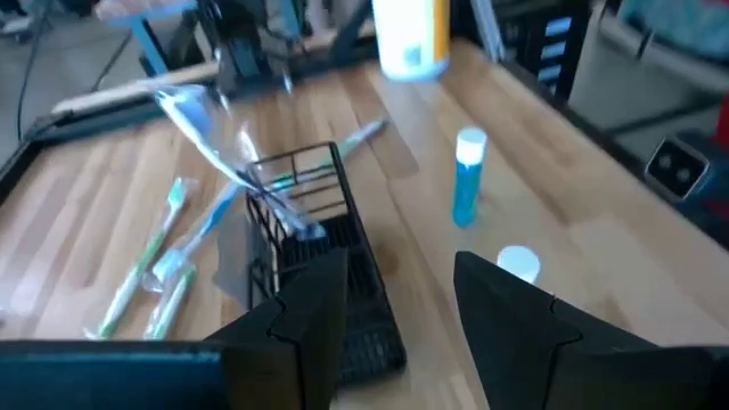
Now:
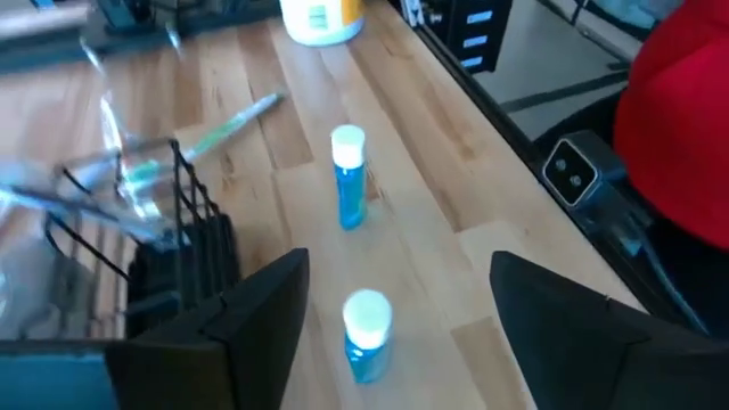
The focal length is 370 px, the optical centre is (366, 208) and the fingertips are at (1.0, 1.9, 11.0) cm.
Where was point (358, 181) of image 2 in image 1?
[476, 177]
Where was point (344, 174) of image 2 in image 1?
[466, 169]
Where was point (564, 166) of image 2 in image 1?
[669, 162]
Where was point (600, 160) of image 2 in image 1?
[710, 151]
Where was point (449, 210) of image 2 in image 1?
[555, 209]
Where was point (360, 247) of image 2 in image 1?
[475, 241]
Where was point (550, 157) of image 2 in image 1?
[653, 156]
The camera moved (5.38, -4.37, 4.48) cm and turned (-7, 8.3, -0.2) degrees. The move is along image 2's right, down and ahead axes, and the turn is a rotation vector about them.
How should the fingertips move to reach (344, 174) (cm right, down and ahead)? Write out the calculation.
Same point in image 1: (466, 169)
Lens distortion: small
Corrected for the turn = (466, 169) rotated by (7, -8.3, 0.2) degrees = (412, 124)
Shift in x = 412 - 344 = 68 px
Pixels from centre = 412 - 366 = 46 px
Depth = (focal length × move right - pixels from centre × move ahead) / shift = (370 × 5.38 - 46 × 4.48) / 68 = (1990.6 - 206.08) / 68 = 1784.52 / 68 = 26.2 cm
Right of the camera = (x - centre x) × depth / focal length = (344 - 366) × 26.2 / 370 = -1.6 cm
Down from the camera = (y - centre y) × depth / focal length = (174 - 208) × 26.2 / 370 = -2.4 cm
Offset = (right, down, depth) - fingertips = (-1.6, -2.4, 26.2) - (1.0, 1.9, 11.0) = (-2.6, -4.3, 15.2) cm
Is that point where the fingertips would close? no
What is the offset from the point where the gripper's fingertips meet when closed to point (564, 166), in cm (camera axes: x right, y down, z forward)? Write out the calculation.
Same point in image 1: (669, 162)
Lens distortion: small
Corrected for the turn = (669, 162) rotated by (7, -8.3, 0.2) degrees = (594, 123)
Shift in y = 123 - 166 = -43 px
Pixels from centre = 123 - 208 = -85 px
Depth = (focal length × move down - pixels from centre × move ahead) / shift = (370 × (-4.37) - (-85) × 4.48) / (-43) = (-1616.9 - (-380.8)) / (-43) = -1236.1 / (-43) = 28.7 cm
Right of the camera = (x - centre x) × depth / focal length = (564 - 366) × 28.7 / 370 = 15.4 cm
Down from the camera = (y - centre y) × depth / focal length = (166 - 208) × 28.7 / 370 = -3.3 cm
Offset = (right, down, depth) - fingertips = (15.4, -3.3, 28.7) - (1.0, 1.9, 11.0) = (14.4, -5.2, 17.7) cm
Is that point where the fingertips would close? no
